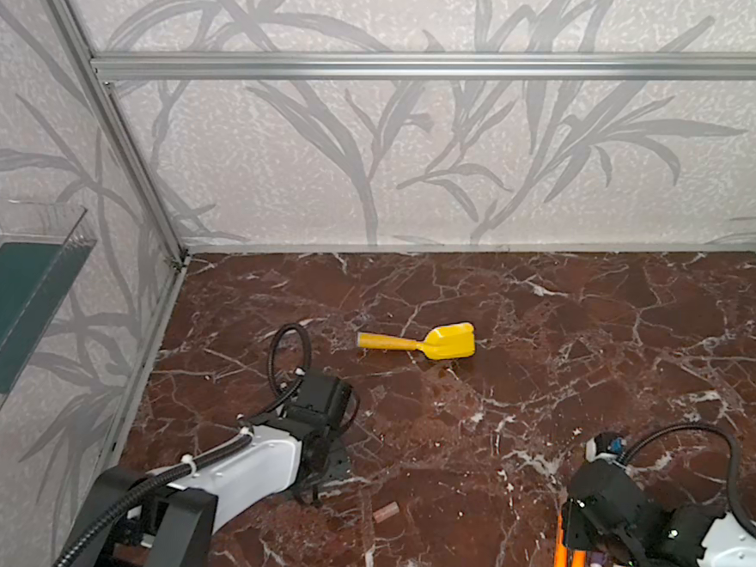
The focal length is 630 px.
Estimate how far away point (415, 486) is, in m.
0.930
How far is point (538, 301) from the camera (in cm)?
116.3
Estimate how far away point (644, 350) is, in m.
1.089
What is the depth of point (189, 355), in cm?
108.8
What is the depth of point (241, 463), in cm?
57.1
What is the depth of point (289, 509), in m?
0.908
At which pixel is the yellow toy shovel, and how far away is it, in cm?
(449, 340), 110.2 cm
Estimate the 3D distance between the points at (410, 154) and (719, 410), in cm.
67.7
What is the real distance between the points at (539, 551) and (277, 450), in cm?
42.9
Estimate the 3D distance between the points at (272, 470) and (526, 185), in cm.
74.7
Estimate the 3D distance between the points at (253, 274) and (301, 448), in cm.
61.5
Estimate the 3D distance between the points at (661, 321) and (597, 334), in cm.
12.1
